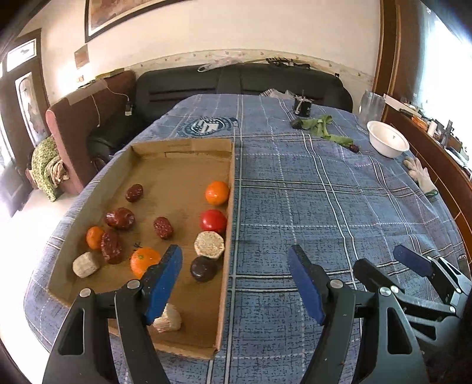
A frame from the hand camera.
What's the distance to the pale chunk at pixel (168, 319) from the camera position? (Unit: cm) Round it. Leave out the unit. 12
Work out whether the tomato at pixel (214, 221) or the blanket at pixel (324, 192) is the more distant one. blanket
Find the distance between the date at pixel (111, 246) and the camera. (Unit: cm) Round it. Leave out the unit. 16
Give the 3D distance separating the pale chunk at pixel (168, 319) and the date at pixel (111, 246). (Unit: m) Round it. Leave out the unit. 0.10
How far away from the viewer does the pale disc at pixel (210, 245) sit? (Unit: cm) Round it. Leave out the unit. 18
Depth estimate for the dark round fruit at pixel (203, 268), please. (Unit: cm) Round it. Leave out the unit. 16
